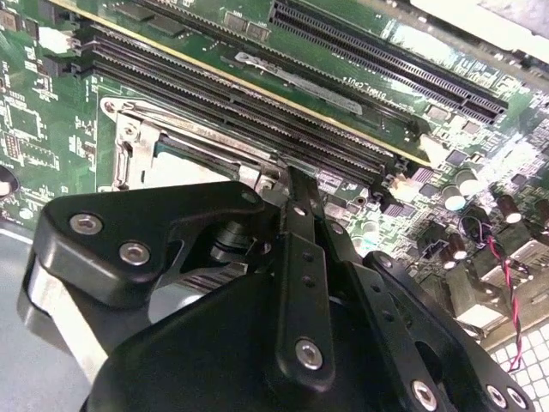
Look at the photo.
Is point (437, 293) in excess of 10 cm from the lens?
Yep
Point (441, 271) vs point (236, 148), which is nearer the lens?
point (236, 148)
Where along the depth axis is point (123, 281), counting from the camera, in centimetres?
6.5
So how far is point (441, 271) from point (437, 293), in centimetres?
1.3
Please determine whether point (351, 206) is closer to the camera than point (97, 63).
Nope
What's the z-distance of point (533, 234) from the camera, in centimetres?
14.8
